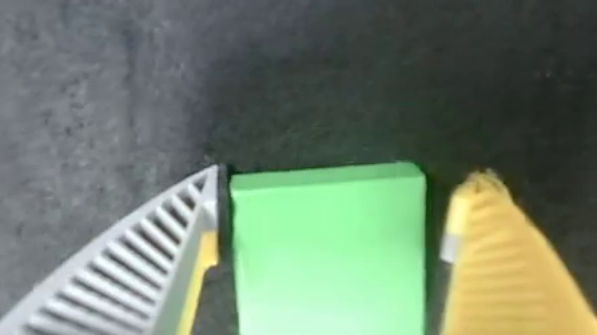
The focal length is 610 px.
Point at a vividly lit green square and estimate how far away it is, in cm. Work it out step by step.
Pixel: (329, 259)
Opposite edges: (234, 265), (424, 254)
Size in pixels = √((424 − 234)² + (265 − 254)²) = 190 px
Actual size ≈ 4.0 cm
Depth = focal length × actual size / size in pixels = 610 × 4.0 / 190 = 12.8 cm
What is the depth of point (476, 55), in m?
0.126
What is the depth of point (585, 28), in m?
0.123
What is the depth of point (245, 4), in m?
0.124
